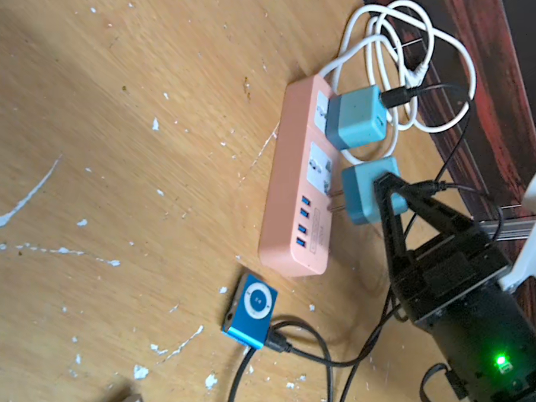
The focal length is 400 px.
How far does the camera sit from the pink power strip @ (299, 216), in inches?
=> 11.8
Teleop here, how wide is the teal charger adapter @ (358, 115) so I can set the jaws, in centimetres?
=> 5.2
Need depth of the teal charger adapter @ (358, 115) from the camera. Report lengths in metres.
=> 0.332
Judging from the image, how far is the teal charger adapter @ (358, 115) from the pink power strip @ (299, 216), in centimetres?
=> 9.8
